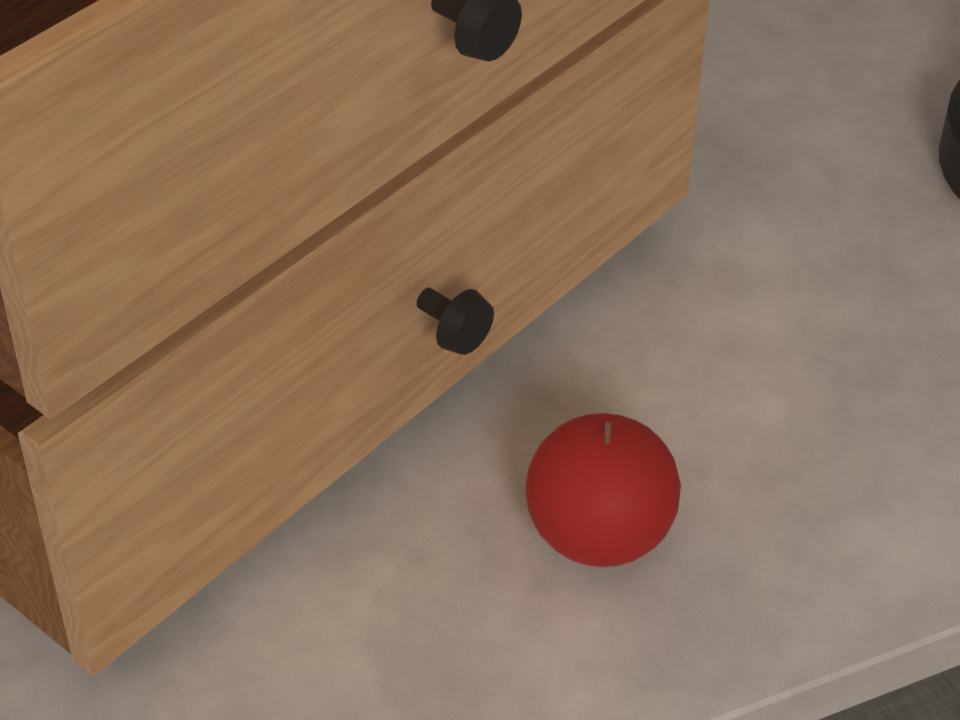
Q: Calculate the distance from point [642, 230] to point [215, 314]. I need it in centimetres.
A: Around 29.3 centimeters
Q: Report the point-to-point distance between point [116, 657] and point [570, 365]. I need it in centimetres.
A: Around 25.9 centimeters
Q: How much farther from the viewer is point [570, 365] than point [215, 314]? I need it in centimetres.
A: Around 19.5 centimeters
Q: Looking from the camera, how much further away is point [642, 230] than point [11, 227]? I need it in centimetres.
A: Around 35.6 centimeters
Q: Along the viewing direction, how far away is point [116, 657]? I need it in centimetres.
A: Around 74.8 centimeters
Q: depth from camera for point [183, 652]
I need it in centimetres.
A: Around 77.4 centimeters
